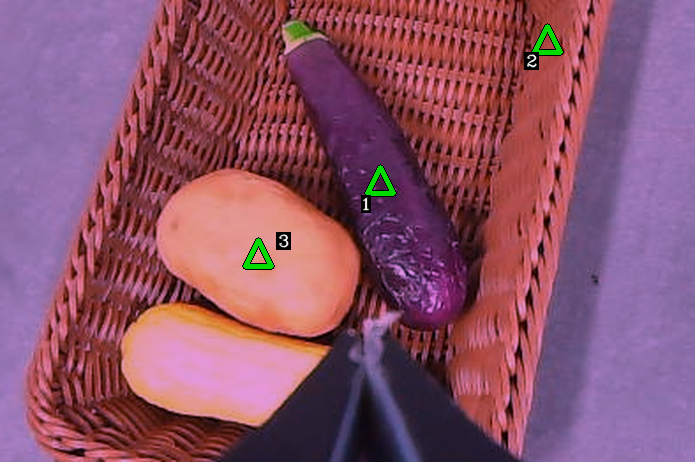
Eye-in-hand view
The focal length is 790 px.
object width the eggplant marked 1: 3.4 cm
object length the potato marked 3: 8.6 cm
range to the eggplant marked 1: 33.2 cm
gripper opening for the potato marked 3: 5.6 cm
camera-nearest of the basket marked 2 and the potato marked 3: The potato
